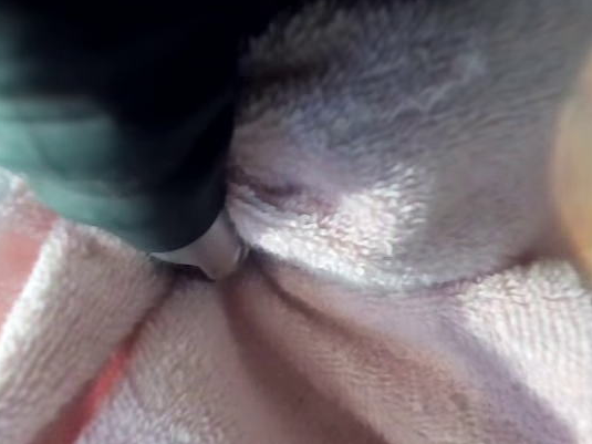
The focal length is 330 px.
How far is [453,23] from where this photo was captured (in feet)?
0.282

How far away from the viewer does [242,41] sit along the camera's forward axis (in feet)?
0.231

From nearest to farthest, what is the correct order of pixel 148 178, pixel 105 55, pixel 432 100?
pixel 105 55
pixel 148 178
pixel 432 100

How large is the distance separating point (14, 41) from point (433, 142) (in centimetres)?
9.1

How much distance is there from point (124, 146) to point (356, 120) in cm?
5.6

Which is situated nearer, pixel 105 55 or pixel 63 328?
pixel 105 55

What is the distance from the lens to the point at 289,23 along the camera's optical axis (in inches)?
2.96

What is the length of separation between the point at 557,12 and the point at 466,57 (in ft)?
0.076

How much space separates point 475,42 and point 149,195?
8.9 centimetres

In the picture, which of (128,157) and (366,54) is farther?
(366,54)

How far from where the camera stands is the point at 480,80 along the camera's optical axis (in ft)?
0.305

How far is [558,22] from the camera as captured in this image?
95 millimetres

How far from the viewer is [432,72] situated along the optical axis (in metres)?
0.088

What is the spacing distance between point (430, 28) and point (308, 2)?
0.032 meters

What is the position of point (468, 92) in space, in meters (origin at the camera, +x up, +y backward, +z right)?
(0.034, -0.093, 0.045)

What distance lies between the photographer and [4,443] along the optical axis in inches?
3.37

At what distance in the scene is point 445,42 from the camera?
0.285ft

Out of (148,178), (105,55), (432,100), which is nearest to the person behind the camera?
(105,55)

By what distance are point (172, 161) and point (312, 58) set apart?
0.042 m

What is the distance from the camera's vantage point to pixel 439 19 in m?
0.085

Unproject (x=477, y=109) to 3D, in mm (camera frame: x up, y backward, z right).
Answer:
(30, -95, 49)

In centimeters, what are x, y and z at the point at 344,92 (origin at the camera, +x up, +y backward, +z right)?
(3.2, -8.5, 1.2)
